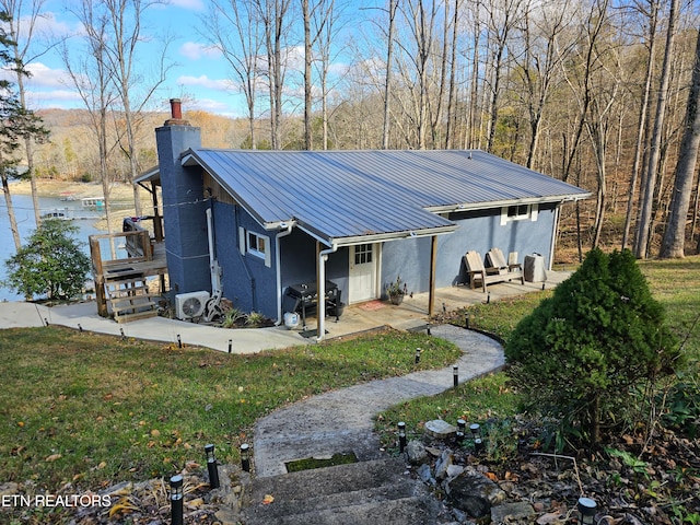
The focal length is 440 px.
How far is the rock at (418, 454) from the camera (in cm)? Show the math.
Edge pixels: (416, 440), (416, 465)
Physical size ~ 22.3 cm
Apparent size = 465 - 440 = 25 px
Distance from the camera = focal length * physical size / apparent size = 440 * 22.3 / 25 = 392.5 cm
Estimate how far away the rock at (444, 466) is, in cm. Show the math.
Edge pixels: (450, 451), (435, 479)
Physical size ~ 26.2 cm
Apparent size = sqrt((450 - 435)**2 + (479 - 451)**2) = 32 px
Distance from the camera = focal length * physical size / apparent size = 440 * 26.2 / 32 = 360.2 cm
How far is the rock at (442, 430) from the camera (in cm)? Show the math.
Edge pixels: (424, 429), (456, 429)
Physical size ~ 31.6 cm
Apparent size = 456 - 424 = 32 px
Distance from the camera = focal length * physical size / apparent size = 440 * 31.6 / 32 = 434.5 cm
